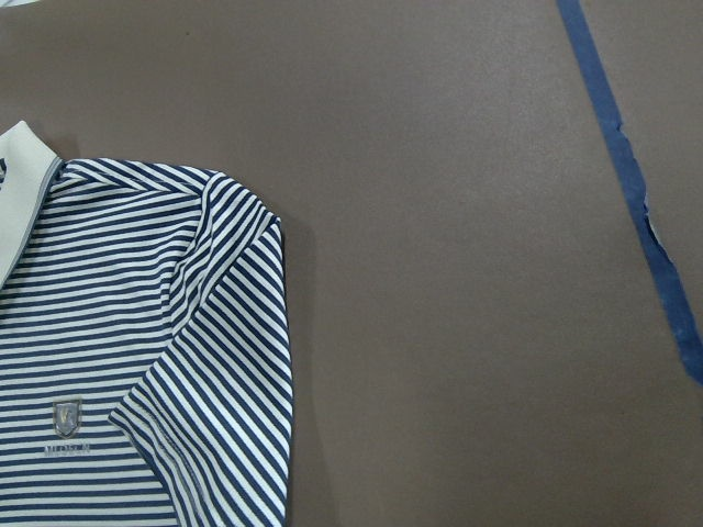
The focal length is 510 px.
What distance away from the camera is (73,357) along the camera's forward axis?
30.1 centimetres

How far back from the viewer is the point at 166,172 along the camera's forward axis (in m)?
0.30

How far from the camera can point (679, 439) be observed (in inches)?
8.23

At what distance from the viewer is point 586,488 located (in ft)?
0.70

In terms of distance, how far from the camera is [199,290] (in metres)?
0.28

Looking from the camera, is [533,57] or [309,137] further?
[309,137]

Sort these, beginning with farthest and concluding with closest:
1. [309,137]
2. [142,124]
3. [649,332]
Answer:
[142,124] → [309,137] → [649,332]

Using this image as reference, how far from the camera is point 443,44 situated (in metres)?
0.28

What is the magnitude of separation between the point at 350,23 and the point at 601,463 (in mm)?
261

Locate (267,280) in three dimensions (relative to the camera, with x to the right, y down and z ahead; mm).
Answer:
(-45, 10, 267)

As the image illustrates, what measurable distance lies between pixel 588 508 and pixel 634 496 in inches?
0.75

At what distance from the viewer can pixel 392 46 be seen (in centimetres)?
28.4

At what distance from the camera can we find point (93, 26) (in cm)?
35.4

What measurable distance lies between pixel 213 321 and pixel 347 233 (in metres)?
0.09

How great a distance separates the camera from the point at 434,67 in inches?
10.81

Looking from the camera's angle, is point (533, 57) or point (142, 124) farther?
point (142, 124)

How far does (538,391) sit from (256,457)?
0.14 meters

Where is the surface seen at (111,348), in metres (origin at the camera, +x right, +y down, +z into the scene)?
(-0.140, 0.050, 0.295)

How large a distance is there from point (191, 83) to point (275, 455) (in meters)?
0.23

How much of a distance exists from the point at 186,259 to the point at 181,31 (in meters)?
0.16

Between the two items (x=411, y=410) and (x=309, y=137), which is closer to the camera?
(x=411, y=410)

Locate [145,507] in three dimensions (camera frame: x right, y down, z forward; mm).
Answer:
(-111, 131, 270)

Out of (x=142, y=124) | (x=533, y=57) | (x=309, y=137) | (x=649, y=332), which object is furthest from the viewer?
(x=142, y=124)
